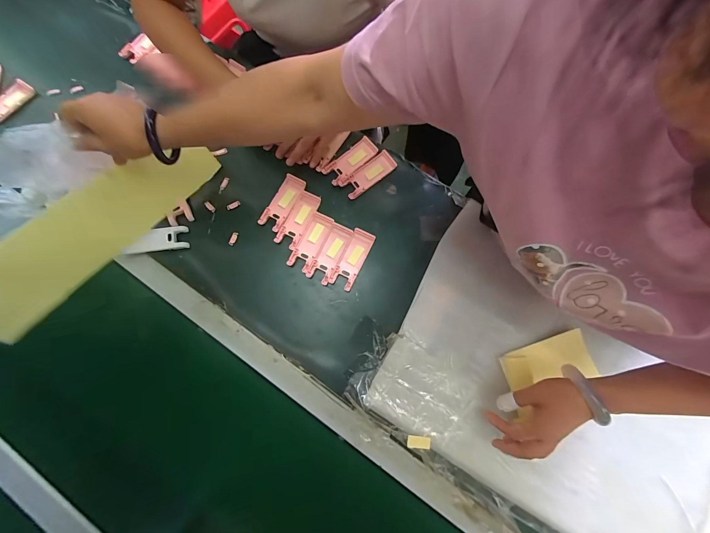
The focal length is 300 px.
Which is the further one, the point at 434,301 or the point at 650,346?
the point at 434,301

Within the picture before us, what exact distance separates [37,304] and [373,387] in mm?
518

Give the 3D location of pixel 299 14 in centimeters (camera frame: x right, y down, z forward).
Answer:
(-9.4, -42.6, 50.5)

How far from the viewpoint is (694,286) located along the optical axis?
0.205m

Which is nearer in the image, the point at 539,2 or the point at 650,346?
the point at 539,2

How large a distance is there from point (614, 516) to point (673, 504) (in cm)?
8.9

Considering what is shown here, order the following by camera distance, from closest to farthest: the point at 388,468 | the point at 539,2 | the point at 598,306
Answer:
the point at 539,2 < the point at 598,306 < the point at 388,468

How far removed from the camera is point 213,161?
1.757 ft

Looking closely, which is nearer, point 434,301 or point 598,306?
point 598,306

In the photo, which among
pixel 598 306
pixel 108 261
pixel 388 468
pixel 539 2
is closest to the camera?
pixel 539 2

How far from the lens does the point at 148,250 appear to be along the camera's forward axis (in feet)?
1.648

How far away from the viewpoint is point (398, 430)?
17.29 inches

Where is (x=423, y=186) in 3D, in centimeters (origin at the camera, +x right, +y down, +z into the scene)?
(12.6, -14.5, 54.5)

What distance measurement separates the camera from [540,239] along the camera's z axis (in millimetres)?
255

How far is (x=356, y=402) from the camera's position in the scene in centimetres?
44.2

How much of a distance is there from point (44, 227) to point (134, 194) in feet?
0.397

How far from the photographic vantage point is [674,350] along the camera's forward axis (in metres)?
0.255

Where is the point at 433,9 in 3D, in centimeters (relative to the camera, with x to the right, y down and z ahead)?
(5.0, -16.2, 18.9)

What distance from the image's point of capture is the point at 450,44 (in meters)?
0.194

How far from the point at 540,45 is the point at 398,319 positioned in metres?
0.396

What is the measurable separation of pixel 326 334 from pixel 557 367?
0.353 meters

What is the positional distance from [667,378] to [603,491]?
224 mm

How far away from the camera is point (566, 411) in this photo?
361 mm
